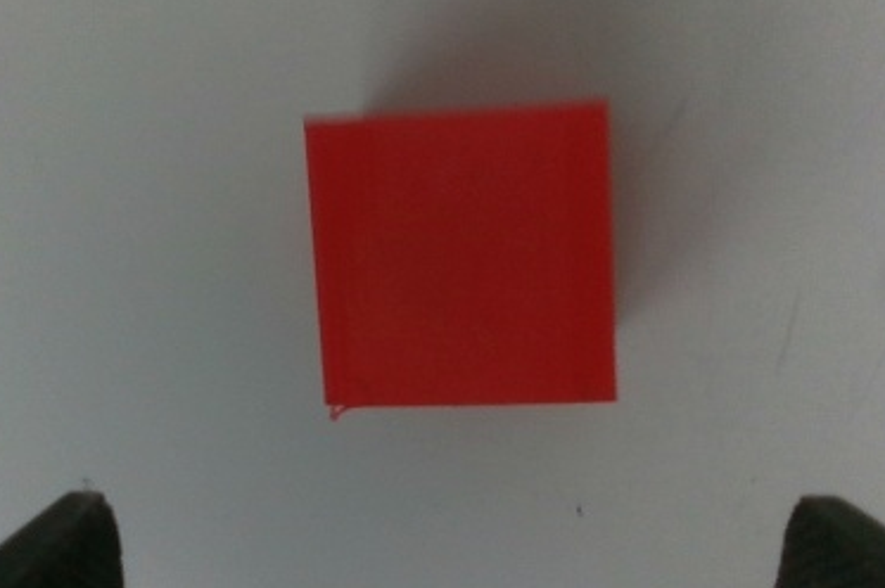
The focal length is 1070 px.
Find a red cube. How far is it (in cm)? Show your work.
Position in the image: (461, 195)
Edges: (316, 269), (610, 250)
Apparent span = √((610 - 316)² + (269 - 250)²) = 295 px
Actual span ≈ 4.9 cm
Distance = focal length · actual span / apparent span = 1070 · 4.9 / 295 = 17.8 cm
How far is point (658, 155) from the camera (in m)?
0.218
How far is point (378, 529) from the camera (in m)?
0.240
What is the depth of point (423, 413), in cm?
23.4
